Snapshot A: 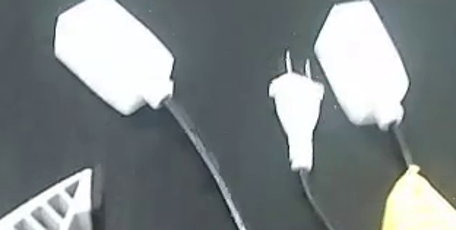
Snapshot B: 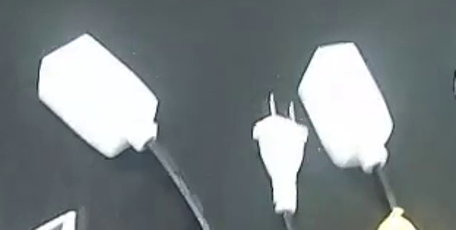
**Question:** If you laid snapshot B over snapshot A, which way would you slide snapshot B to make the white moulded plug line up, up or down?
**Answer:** up

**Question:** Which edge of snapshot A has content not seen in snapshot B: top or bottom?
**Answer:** bottom

